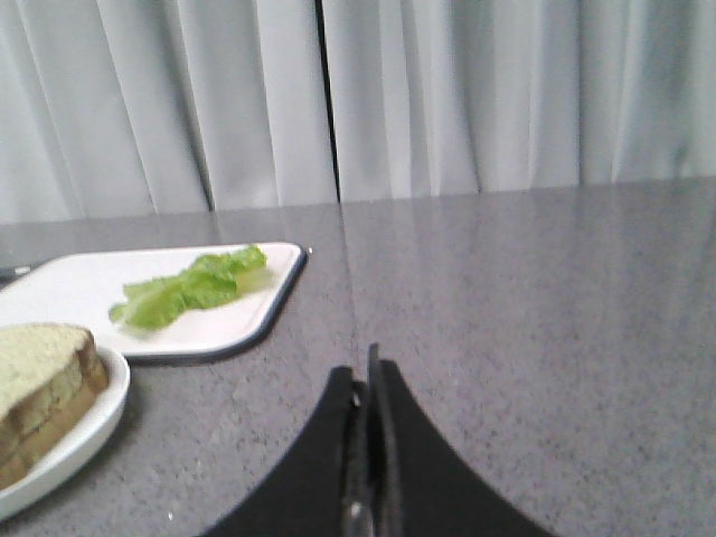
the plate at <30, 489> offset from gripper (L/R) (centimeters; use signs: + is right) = -17
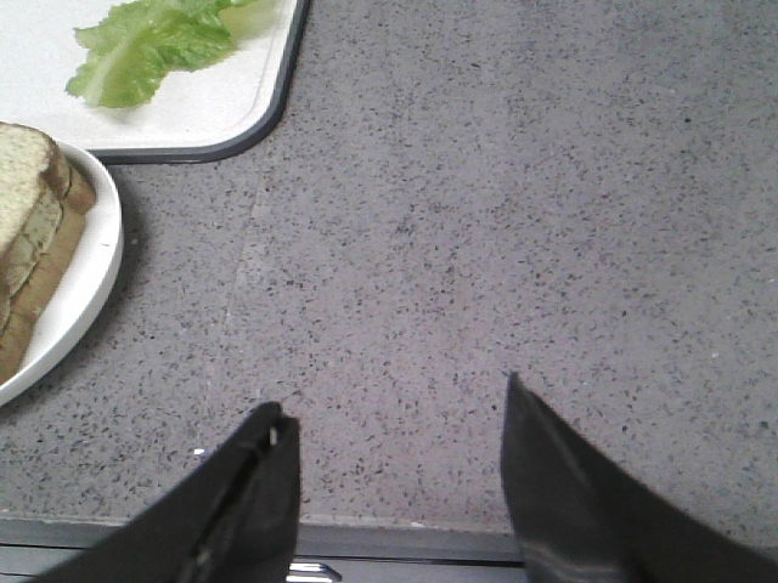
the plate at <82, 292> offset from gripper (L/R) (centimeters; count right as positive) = -16
